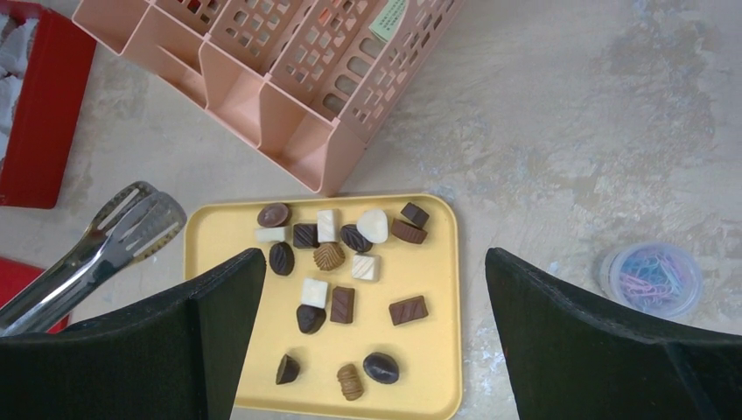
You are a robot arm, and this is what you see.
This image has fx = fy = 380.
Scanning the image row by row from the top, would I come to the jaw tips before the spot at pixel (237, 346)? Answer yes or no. Yes.
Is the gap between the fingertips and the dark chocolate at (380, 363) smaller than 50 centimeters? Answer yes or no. Yes.
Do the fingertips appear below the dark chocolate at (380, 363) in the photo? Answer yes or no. No.
